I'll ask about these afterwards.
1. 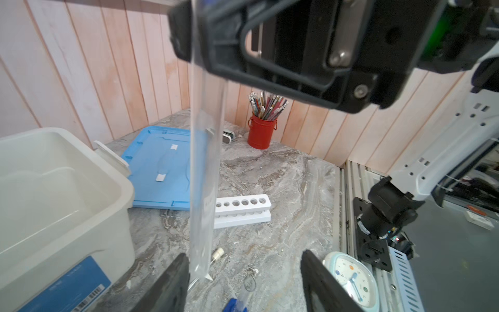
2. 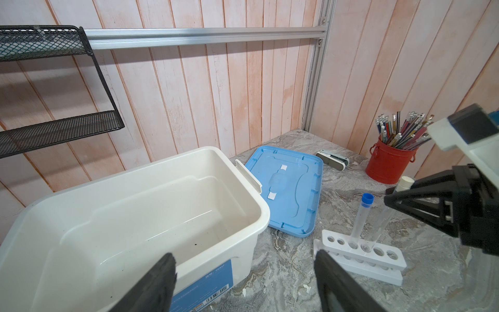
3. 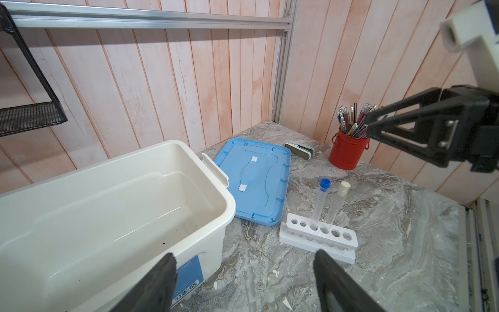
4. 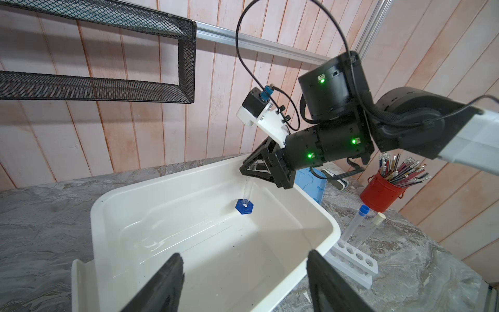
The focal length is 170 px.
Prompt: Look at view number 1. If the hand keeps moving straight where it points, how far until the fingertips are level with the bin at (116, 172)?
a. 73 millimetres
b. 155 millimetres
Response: b. 155 millimetres

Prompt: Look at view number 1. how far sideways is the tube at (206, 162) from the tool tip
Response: left by 17 millimetres

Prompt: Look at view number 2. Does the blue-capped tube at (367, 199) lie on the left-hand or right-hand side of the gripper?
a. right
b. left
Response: a. right

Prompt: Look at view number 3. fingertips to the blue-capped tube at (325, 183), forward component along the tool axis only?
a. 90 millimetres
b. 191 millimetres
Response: b. 191 millimetres

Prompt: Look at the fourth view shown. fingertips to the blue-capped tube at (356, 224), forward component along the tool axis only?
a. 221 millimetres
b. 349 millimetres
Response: a. 221 millimetres

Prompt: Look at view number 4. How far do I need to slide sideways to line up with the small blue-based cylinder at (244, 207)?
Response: right by 5 millimetres

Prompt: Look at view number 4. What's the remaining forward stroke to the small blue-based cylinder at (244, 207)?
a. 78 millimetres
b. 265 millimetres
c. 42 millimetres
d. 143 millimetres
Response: b. 265 millimetres

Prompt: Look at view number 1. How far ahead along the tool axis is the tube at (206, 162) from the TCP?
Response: 14 millimetres

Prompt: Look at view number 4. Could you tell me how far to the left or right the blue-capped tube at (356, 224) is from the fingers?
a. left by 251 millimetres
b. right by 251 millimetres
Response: b. right by 251 millimetres

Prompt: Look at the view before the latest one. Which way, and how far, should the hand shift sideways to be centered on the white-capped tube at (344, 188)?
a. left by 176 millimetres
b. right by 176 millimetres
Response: b. right by 176 millimetres

